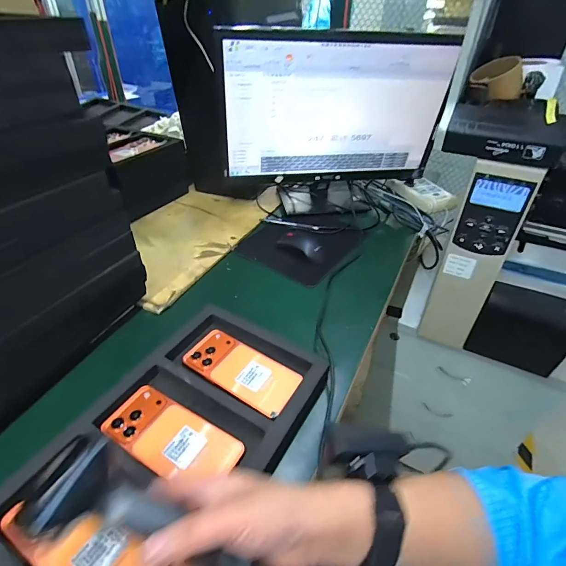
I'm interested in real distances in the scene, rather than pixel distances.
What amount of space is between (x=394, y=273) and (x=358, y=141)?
346mm

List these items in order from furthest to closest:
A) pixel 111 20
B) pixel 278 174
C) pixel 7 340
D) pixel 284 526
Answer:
pixel 111 20 > pixel 278 174 > pixel 7 340 > pixel 284 526

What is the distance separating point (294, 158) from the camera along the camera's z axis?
0.84 meters

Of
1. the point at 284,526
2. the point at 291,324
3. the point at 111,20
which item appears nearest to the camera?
the point at 284,526

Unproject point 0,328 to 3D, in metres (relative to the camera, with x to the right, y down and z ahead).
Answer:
(-0.325, 0.053, 0.409)

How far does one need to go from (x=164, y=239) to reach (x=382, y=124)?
56.0 cm

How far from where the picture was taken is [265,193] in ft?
3.10

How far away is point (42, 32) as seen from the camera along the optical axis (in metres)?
0.36

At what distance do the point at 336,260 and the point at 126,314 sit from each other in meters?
0.40

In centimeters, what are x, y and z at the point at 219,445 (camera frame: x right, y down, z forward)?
(-7.3, 18.9, 41.2)

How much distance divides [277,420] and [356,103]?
0.68 meters

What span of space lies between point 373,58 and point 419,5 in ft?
2.36

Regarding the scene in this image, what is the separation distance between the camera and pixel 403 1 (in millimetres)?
1215

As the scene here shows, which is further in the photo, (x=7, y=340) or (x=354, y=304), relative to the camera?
(x=354, y=304)

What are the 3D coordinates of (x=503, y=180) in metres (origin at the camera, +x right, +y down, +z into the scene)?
(0.337, -0.157, 0.543)

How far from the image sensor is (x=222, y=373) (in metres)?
0.49

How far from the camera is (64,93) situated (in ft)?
1.26

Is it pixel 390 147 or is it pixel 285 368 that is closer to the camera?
pixel 285 368

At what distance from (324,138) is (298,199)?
0.18 metres

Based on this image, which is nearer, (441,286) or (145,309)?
(145,309)

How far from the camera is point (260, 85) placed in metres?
0.70

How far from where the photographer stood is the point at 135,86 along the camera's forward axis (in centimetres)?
166.8

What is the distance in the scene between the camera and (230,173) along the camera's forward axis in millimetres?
820
